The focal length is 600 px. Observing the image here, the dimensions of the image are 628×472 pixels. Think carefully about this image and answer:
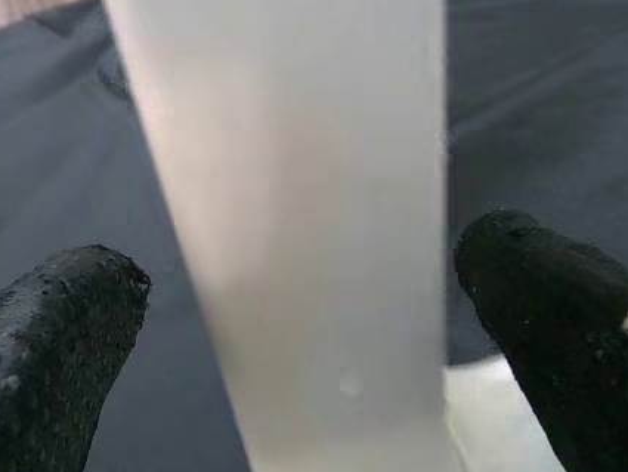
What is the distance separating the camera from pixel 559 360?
78mm

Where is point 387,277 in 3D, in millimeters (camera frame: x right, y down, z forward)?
(11, 6, 89)

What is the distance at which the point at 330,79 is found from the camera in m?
0.074

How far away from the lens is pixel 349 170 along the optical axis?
79mm

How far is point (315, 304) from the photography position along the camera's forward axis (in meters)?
0.090

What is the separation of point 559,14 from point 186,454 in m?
0.367

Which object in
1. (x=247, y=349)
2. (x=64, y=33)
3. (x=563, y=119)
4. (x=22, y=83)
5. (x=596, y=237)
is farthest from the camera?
(x=64, y=33)

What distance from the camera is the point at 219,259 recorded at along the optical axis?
0.300 ft

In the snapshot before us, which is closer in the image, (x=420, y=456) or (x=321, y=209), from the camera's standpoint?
(x=321, y=209)

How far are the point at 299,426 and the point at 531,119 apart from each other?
0.234 metres

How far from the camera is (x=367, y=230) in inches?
3.31

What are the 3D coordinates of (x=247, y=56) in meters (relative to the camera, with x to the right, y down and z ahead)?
(-0.008, -0.022, 0.072)

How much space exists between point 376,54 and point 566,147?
221 mm

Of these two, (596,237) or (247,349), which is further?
(596,237)

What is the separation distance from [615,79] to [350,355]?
0.284 meters

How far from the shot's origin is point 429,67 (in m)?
0.080

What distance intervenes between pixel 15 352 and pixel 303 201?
39mm

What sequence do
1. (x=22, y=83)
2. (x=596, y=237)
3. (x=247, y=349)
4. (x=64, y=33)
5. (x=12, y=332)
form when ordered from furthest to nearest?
(x=64, y=33)
(x=22, y=83)
(x=596, y=237)
(x=247, y=349)
(x=12, y=332)

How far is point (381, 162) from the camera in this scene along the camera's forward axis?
8.0 centimetres

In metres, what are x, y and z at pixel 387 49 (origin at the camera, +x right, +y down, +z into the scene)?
(0.009, -0.024, 0.076)

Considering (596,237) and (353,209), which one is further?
(596,237)

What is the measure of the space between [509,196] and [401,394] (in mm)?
165

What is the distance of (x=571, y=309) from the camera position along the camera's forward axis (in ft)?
0.246
